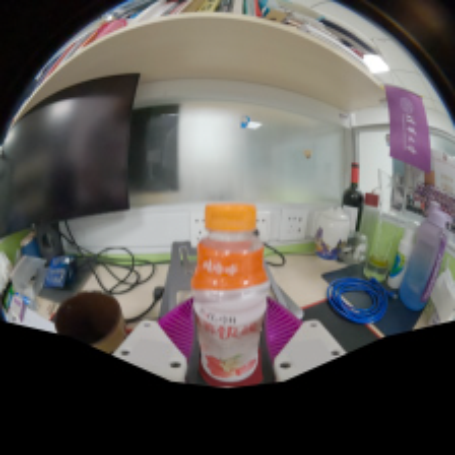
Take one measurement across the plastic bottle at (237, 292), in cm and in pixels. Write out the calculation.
True span ~ 4.7 cm
Edges: (193, 292), (267, 292)
Apparent span = 267 - 193 = 74 px
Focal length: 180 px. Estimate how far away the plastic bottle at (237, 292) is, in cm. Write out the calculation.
Depth = focal length * true span / apparent span = 180 * 4.7 / 74 = 11.4 cm
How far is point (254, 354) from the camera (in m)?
0.137
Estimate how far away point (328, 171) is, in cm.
46.9
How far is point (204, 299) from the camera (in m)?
0.104
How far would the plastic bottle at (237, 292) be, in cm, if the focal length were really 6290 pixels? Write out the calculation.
Depth = focal length * true span / apparent span = 6290 * 4.7 / 74 = 399.5 cm
